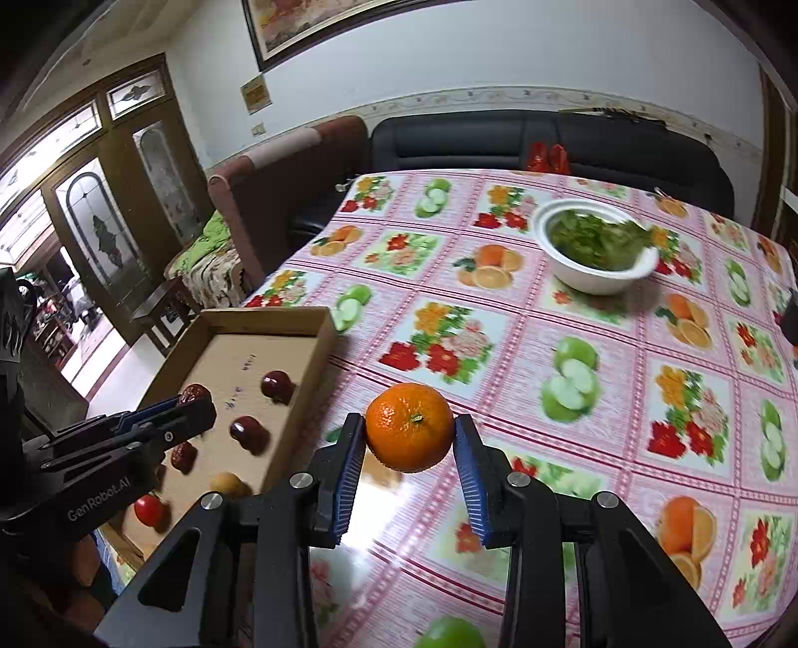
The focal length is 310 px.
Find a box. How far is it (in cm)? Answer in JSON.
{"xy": [319, 349], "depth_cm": 26.7}
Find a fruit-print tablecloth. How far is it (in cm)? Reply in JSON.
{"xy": [624, 389], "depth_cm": 20.5}
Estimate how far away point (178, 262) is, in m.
1.824
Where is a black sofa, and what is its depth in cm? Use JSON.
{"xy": [574, 140], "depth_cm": 91.9}
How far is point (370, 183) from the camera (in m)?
0.496
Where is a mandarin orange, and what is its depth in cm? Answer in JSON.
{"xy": [409, 434], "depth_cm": 10.8}
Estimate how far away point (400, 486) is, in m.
0.198
